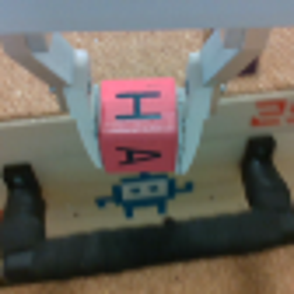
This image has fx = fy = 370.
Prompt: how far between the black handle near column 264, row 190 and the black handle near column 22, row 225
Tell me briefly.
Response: Close to 0.185 m.

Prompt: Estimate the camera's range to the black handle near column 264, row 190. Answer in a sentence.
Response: Its depth is about 0.288 m.

